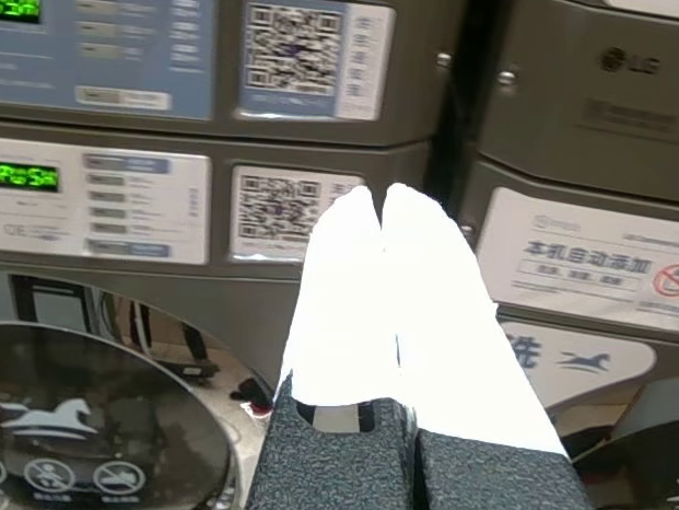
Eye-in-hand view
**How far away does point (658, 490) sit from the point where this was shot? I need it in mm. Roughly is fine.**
Roughly 771 mm.

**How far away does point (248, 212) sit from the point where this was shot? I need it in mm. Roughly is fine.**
Roughly 584 mm.

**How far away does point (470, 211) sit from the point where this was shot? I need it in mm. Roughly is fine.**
Roughly 591 mm.

